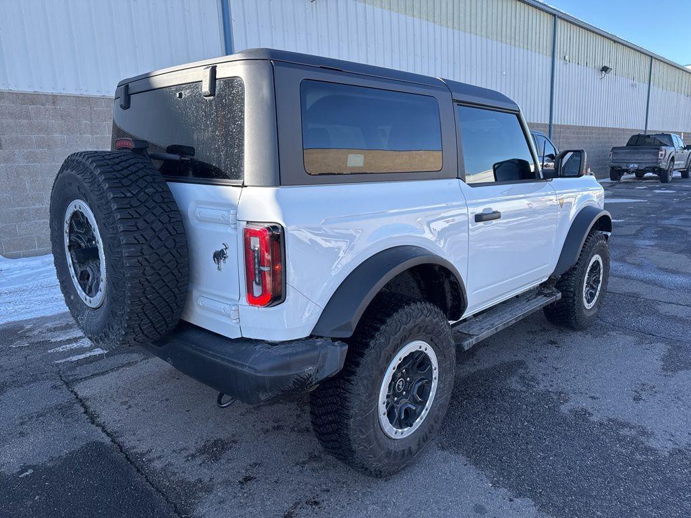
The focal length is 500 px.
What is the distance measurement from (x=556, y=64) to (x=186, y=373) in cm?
2019

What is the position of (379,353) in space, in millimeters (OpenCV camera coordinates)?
(162, 450, 2355)

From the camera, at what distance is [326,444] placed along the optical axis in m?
2.44

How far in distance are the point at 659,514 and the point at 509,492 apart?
654 mm

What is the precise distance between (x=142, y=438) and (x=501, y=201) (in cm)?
269

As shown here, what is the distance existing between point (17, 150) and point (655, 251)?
31.9 feet

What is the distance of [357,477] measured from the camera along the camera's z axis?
8.47 feet

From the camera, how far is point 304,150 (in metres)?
2.25

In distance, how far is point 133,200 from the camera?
220 cm

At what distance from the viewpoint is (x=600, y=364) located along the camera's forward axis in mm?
3867

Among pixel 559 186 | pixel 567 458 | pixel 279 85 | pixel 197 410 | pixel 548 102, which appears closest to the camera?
pixel 279 85

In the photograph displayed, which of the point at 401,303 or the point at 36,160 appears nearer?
the point at 401,303

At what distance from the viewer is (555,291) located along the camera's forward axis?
4105 millimetres

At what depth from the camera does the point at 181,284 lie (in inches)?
90.3

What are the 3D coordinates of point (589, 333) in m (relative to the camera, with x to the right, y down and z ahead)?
(2.22, 0.68, 4.52)

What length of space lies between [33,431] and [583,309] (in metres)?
4.30

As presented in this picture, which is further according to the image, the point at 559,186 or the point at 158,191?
the point at 559,186

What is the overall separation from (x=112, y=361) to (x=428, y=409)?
262 cm

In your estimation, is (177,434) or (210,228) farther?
(177,434)

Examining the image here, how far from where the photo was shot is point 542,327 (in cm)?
470

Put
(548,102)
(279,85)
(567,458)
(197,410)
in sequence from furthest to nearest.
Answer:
(548,102)
(197,410)
(567,458)
(279,85)

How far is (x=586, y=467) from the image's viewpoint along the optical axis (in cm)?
261

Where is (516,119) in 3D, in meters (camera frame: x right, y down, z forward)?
(1.32, -1.08, 3.83)
